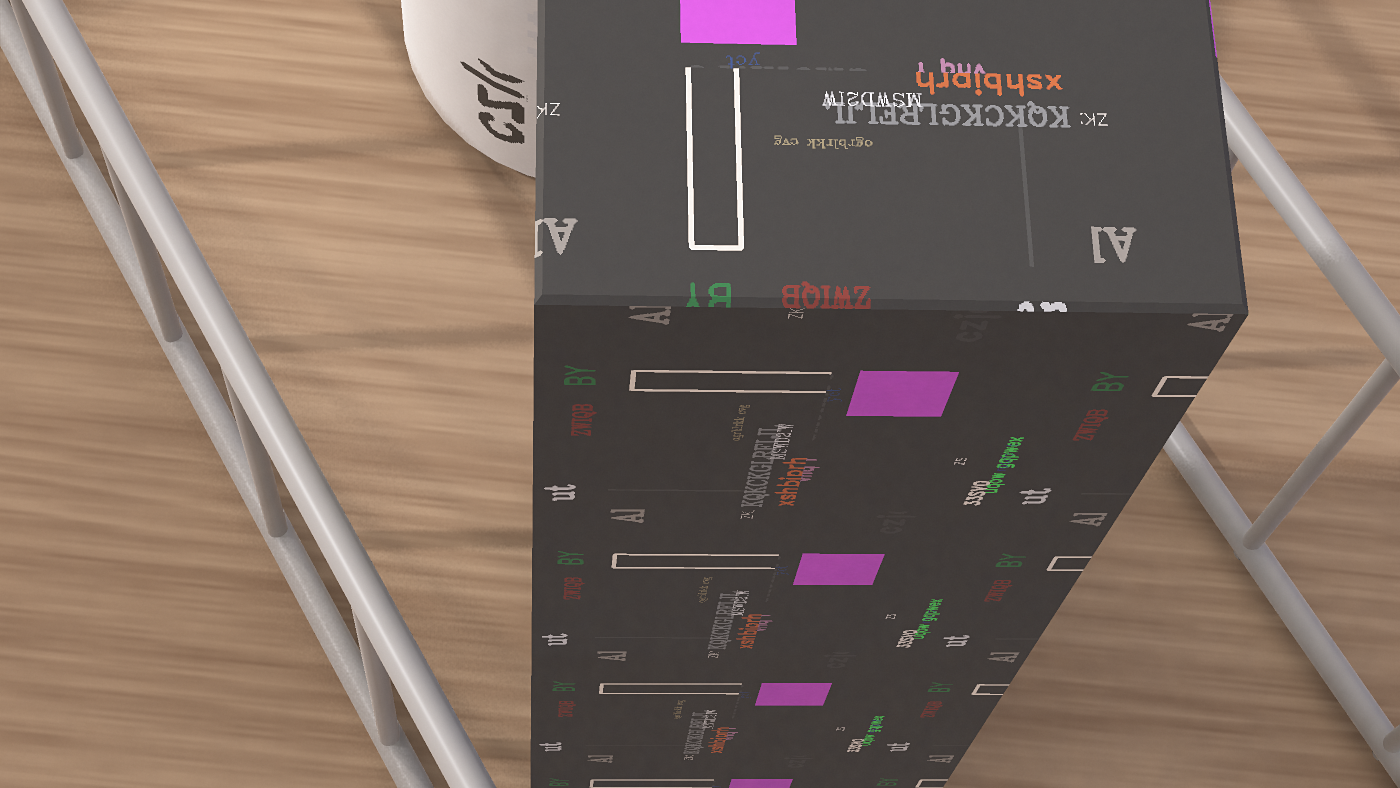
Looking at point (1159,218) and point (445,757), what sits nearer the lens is point (1159,218).
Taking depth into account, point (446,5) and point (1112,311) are 22.5 cm apart.
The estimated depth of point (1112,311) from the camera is 24.4 cm.
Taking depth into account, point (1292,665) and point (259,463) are 19.9 cm apart.
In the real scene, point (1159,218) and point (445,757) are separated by 14.3 cm, point to point.
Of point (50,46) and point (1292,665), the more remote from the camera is point (1292,665).
